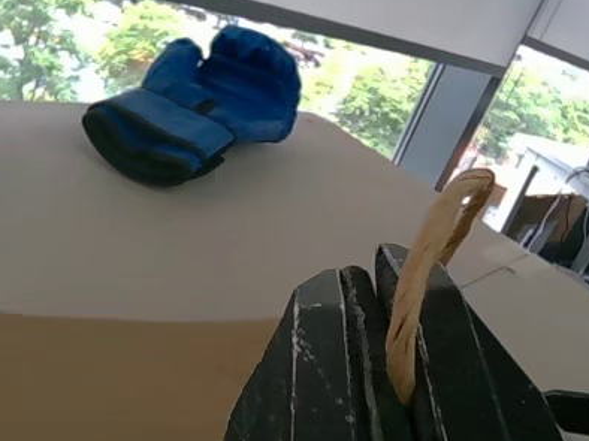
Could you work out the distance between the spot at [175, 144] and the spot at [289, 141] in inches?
10.2 in.
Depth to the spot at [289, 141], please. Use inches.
30.5 in.
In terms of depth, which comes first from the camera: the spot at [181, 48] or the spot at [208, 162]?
The spot at [208, 162].
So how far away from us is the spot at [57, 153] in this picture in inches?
20.7 in.
